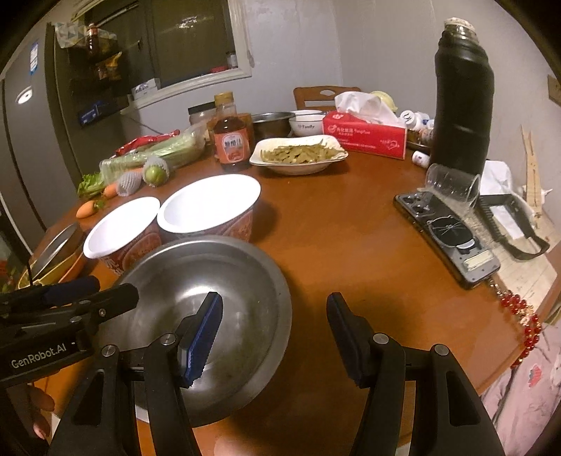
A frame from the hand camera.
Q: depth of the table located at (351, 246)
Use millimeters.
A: 209 mm from the camera.
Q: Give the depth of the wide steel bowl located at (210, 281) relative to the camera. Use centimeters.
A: It's 17 cm away.
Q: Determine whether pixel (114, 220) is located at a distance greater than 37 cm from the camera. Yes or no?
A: no
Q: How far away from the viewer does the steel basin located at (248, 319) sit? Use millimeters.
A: The camera is 154 mm from the steel basin located at (248, 319).
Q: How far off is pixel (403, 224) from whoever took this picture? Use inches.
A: 9 in or so.
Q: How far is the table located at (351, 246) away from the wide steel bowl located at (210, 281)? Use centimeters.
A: Around 14 cm, point to point.
